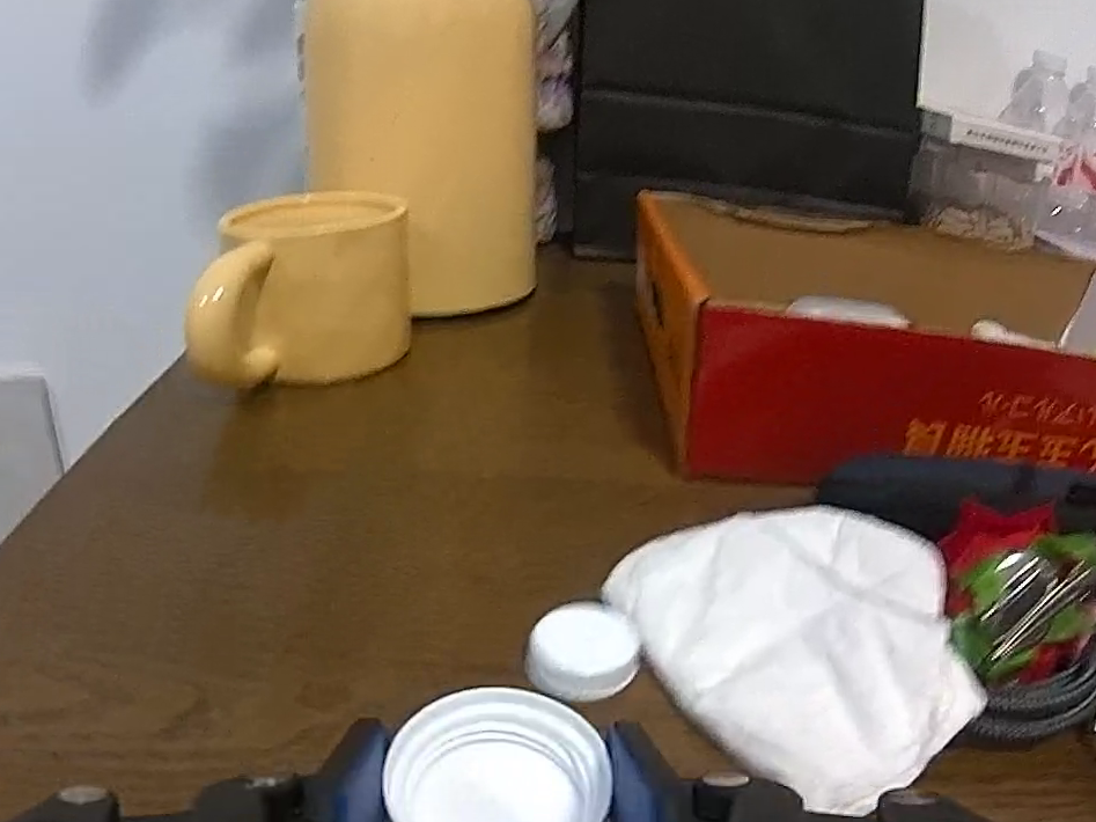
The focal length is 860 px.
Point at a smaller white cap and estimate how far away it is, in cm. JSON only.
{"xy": [583, 651], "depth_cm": 23.1}
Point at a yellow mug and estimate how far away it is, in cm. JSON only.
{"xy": [307, 295], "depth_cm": 38.7}
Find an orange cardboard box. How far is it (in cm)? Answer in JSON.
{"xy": [770, 395], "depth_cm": 30.8}
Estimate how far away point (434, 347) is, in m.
0.454
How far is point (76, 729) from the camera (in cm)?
21.4
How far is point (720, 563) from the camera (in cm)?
25.0
